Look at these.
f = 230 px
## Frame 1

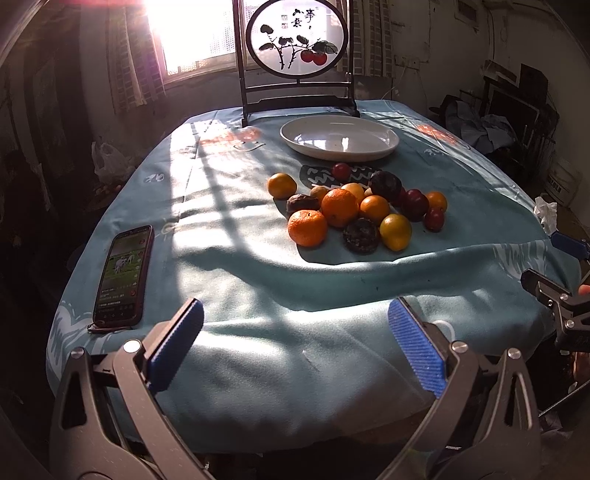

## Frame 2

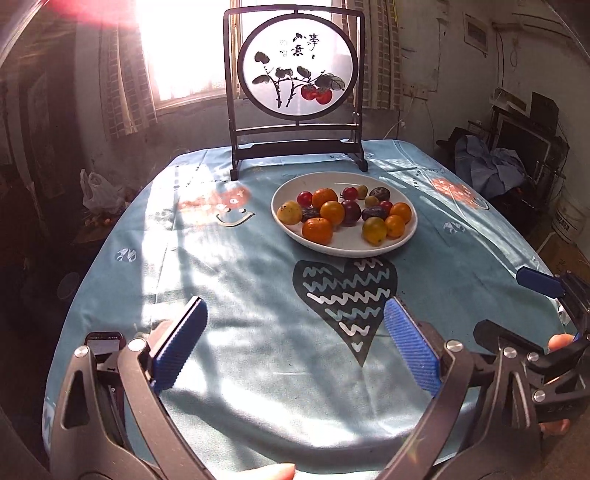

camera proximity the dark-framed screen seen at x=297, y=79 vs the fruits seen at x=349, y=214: the fruits
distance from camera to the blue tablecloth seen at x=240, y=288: 11.4 inches
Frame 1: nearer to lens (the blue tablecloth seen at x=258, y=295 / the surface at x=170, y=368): the surface at x=170, y=368
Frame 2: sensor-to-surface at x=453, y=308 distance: 9.5 inches
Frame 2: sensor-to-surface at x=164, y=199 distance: 17.5 inches
